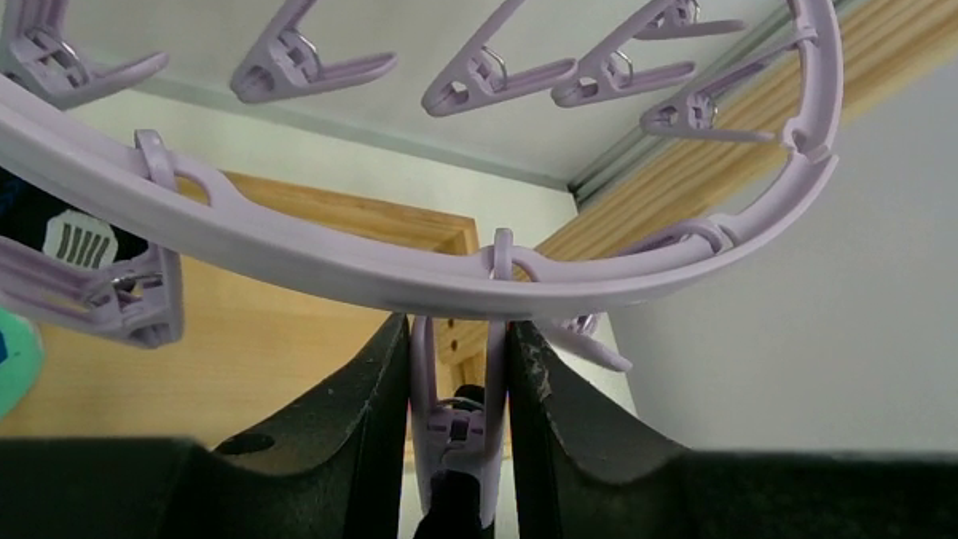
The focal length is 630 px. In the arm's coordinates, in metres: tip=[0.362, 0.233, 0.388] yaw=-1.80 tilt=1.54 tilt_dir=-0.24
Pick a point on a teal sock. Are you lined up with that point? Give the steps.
Teal sock: at (2, 342)
Going straight down, the gripper lands at: (459, 321)
Gap right in the image: about -0.135 m
Gap up in the image: about 0.106 m, ignoring height (the point only appears below the landing spot because of the viewpoint)
Image right, in the arm's axes = (cos(yaw), sin(yaw)) = (cos(-1.80), sin(-1.80)) = (-0.227, -0.974)
Image up, in the arm's axes = (-sin(yaw), cos(yaw)) = (0.974, -0.227)
Move = gap right * image right + gap up * image up = -0.135 * (-0.227, -0.974) + 0.106 * (0.974, -0.227) = (0.134, 0.107) m
Goal = tip + move = (0.362, 0.233) + (0.134, 0.107) = (0.496, 0.340) m
Length of the move = sqrt(0.134^2 + 0.107^2) = 0.171 m
Lined up (within 0.02 m)? 0.171 >= 0.02, so no
